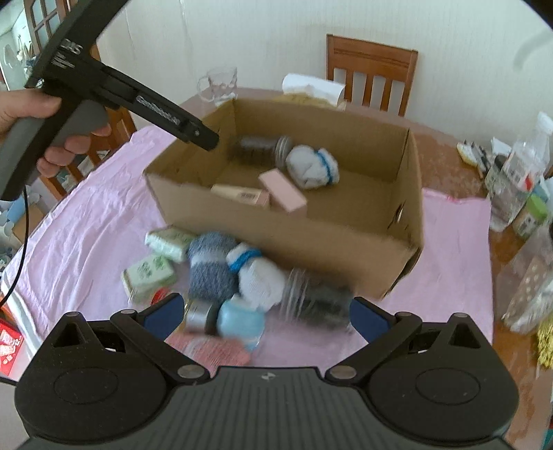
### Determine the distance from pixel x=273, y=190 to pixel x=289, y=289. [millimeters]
About 146 millimeters apart.

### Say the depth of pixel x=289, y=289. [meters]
I'd estimate 0.228 meters.

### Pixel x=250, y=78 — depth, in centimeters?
Roughly 115.8 centimeters.

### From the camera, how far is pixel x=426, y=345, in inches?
Maybe 3.0 inches.

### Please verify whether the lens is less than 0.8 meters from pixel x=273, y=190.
Yes

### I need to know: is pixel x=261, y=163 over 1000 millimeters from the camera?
No

